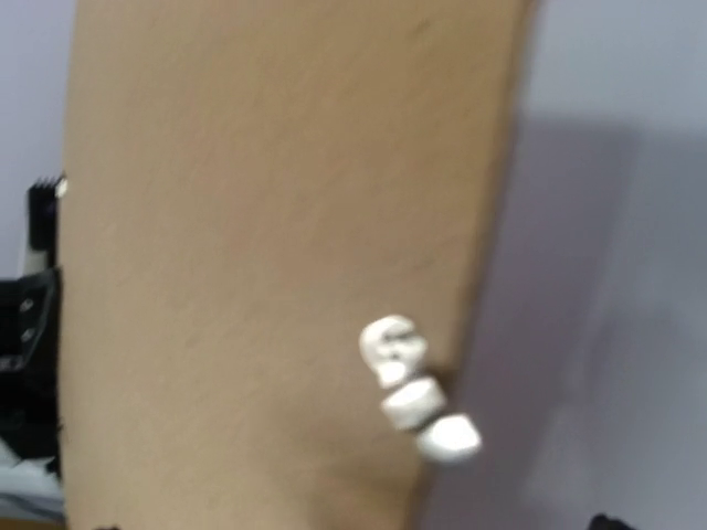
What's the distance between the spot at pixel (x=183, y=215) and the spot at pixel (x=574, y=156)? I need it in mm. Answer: 195
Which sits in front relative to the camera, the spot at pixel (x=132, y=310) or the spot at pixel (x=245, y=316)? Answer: spot at pixel (x=245, y=316)
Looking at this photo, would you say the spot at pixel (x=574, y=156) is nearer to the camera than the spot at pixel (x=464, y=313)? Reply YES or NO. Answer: NO
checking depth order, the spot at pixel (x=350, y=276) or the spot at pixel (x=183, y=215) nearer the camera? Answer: spot at pixel (x=350, y=276)
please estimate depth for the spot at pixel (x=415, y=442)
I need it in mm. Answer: 78
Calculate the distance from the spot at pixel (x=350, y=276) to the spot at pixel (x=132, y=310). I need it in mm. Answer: 122
